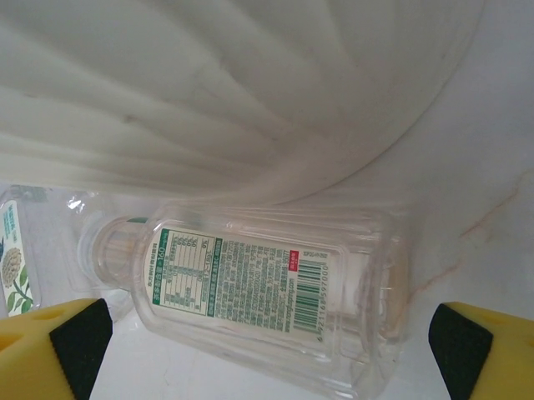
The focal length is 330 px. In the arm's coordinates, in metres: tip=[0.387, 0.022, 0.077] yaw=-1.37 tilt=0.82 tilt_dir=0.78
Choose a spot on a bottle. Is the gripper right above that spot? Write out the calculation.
Bottle: at (288, 293)
Going straight down, the gripper lands at: (276, 315)
Offset right in the image ≈ 0.004 m
Offset up in the image ≈ 0.007 m
Image right, in the arm's axes = (cos(yaw), sin(yaw)) = (cos(-1.37), sin(-1.37)) = (0.199, -0.980)
Image up, in the arm's axes = (-sin(yaw), cos(yaw)) = (0.980, 0.199)
Move = offset right × image right + offset up × image up = 0.004 × (0.199, -0.980) + 0.007 × (0.980, 0.199) = (0.008, -0.003) m
Goal = tip + move = (0.387, 0.022) + (0.008, -0.003) = (0.395, 0.019) m
Length of the move = √(0.008² + (-0.003)²) = 0.009 m
Lined up (within 0.02 m)? 0.009 < 0.02, so yes
